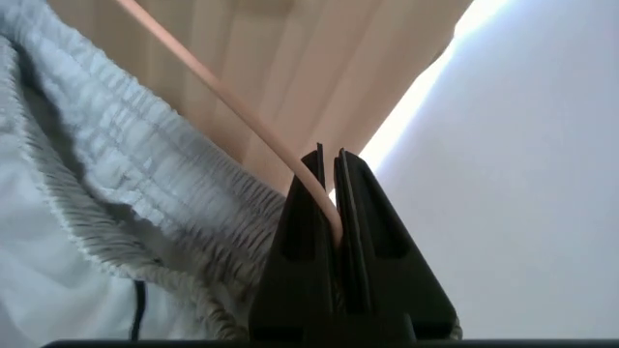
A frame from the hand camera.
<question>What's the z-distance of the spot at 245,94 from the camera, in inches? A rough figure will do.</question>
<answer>29 inches</answer>
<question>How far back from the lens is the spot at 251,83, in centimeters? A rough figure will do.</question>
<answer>73 centimeters</answer>
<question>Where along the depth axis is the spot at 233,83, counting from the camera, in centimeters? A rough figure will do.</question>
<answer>71 centimeters</answer>
